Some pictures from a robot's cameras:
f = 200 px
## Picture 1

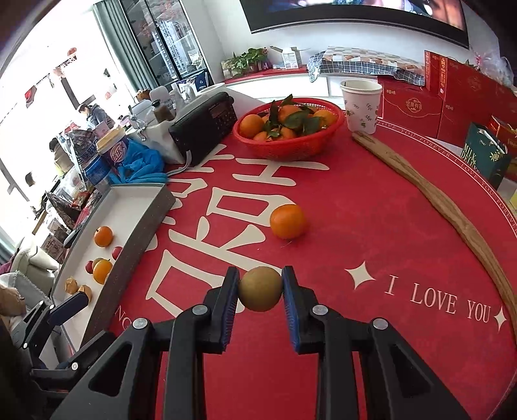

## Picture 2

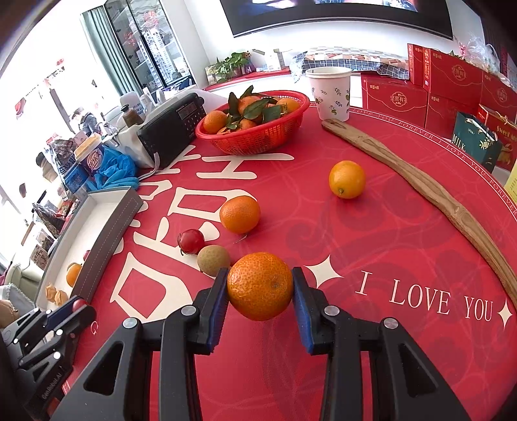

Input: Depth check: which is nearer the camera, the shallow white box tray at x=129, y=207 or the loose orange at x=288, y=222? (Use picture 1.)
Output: loose orange
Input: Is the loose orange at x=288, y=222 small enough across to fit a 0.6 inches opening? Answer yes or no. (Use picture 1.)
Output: no
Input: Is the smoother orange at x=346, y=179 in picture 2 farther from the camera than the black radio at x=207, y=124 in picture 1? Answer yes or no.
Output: no
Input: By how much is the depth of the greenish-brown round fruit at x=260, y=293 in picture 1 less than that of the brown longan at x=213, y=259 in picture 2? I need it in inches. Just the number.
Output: 2
